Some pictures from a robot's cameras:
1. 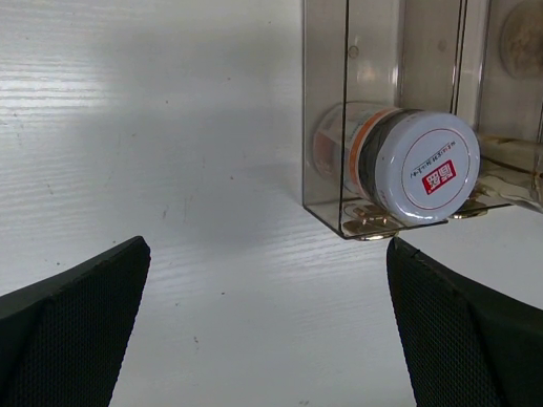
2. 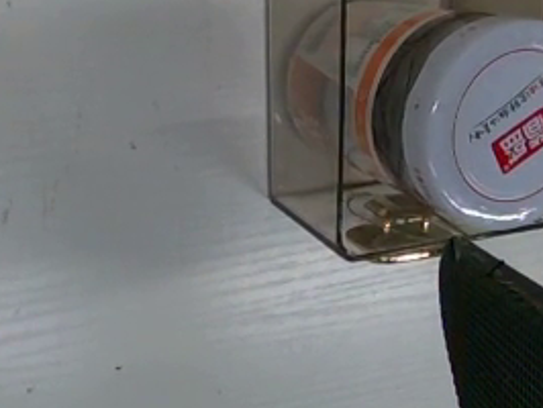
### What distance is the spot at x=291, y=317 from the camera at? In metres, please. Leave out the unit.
0.331

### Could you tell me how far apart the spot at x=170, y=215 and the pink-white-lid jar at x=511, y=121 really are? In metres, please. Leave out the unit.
0.130

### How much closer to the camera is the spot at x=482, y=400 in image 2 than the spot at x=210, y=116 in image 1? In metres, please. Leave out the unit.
0.145

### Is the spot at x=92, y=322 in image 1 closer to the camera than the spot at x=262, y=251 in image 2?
yes

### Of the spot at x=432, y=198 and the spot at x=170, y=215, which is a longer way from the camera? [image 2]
spot at x=170, y=215

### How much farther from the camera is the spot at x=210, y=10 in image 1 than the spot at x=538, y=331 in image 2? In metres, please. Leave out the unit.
0.150

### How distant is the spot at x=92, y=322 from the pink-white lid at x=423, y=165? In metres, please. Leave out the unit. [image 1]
0.173

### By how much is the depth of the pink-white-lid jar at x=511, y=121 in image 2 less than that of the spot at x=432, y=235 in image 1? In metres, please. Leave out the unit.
0.128

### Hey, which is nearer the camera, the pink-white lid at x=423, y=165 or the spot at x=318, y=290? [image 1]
pink-white lid at x=423, y=165

